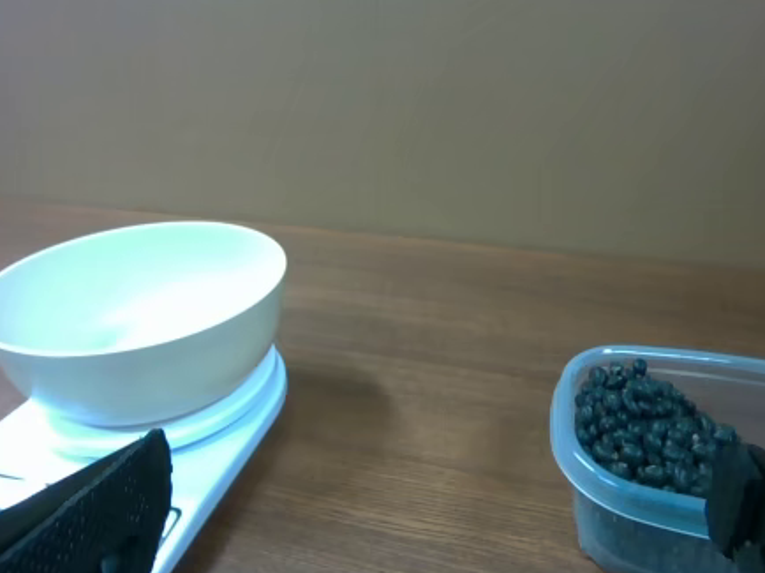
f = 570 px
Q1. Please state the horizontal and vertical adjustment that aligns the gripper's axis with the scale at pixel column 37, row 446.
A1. 0.231 meters left; 0.155 meters down

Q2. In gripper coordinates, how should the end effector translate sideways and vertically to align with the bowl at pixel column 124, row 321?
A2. 0.225 meters left; 0.130 meters down

